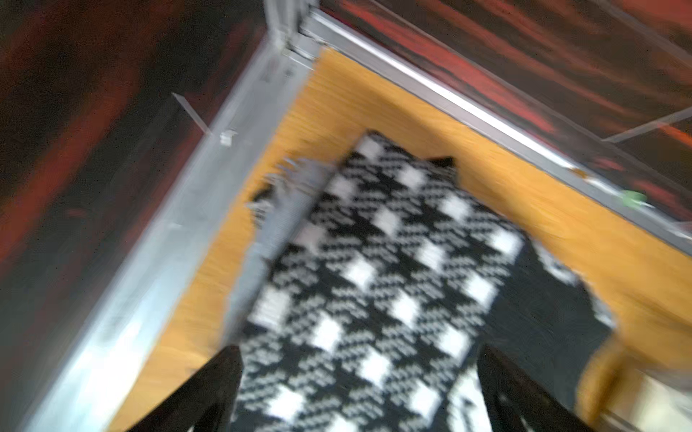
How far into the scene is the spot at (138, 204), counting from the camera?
around 25.8 cm
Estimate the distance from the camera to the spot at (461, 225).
around 18.4 cm
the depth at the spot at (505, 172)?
around 34.5 cm
